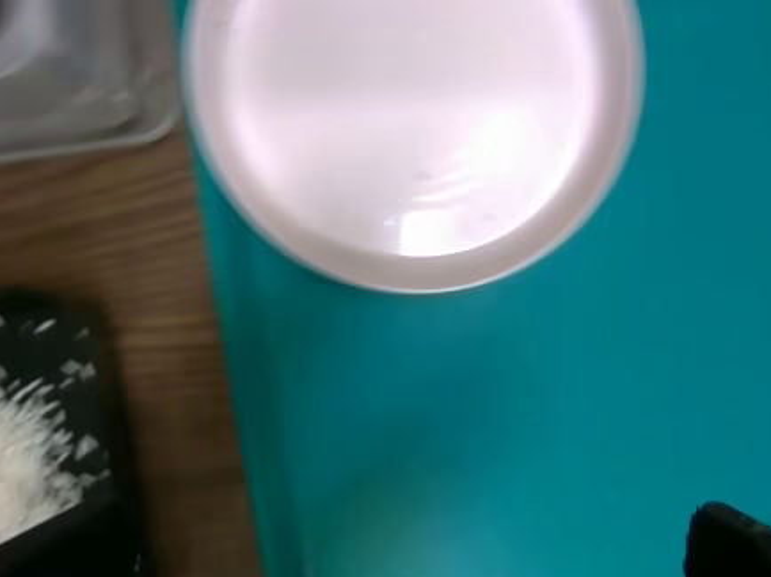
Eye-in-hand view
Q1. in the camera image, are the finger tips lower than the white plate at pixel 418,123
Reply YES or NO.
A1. YES.

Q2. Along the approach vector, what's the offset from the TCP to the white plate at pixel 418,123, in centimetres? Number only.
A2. 20

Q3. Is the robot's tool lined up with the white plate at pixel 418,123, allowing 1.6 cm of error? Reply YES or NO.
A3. NO.

